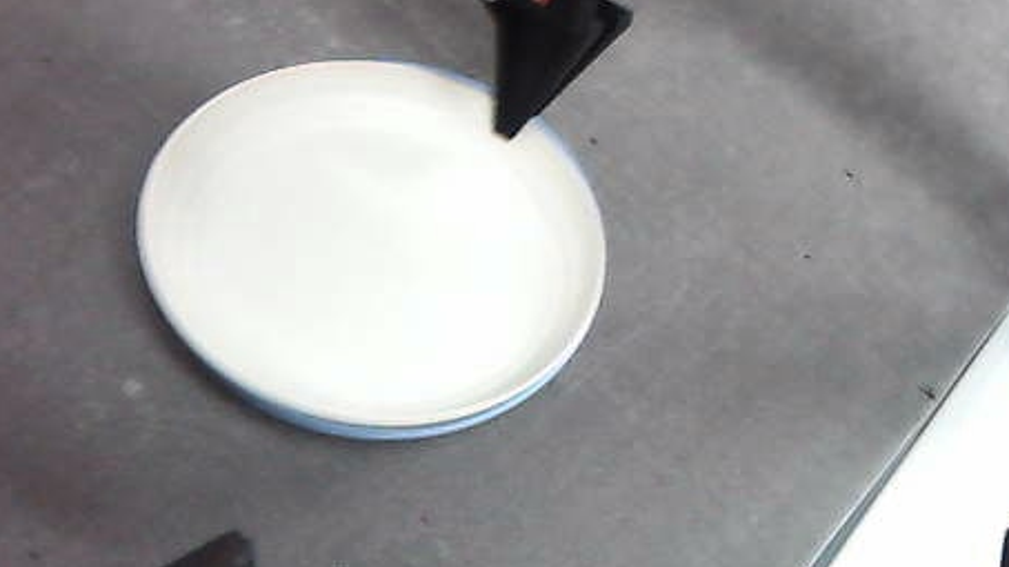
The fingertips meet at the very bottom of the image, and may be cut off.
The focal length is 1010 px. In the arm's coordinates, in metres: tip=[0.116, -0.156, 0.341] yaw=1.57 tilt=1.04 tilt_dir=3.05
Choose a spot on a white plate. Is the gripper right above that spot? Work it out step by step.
White plate: pixel (385, 267)
Spot straight below the gripper: below the image
Gap right in the image ≈ -0.086 m
Gap up in the image ≈ 0.288 m
Image right, in the arm's axes = (cos(yaw), sin(yaw)) = (cos(1.57), sin(1.57)) = (0.001, 1.000)
Image up, in the arm's axes = (-sin(yaw), cos(yaw)) = (-1.000, 0.001)
Move = gap right × image right + gap up × image up = -0.086 × (0.001, 1.000) + 0.288 × (-1.000, 0.001) = (-0.288, -0.086) m
Target = tip + move = (0.116, -0.156) + (-0.288, -0.086) = (-0.172, -0.242) m
Length of the move = √((-0.288)² + (-0.086)²) = 0.301 m
Lined up (within 0.02 m)? 0.301 ≥ 0.02, so no
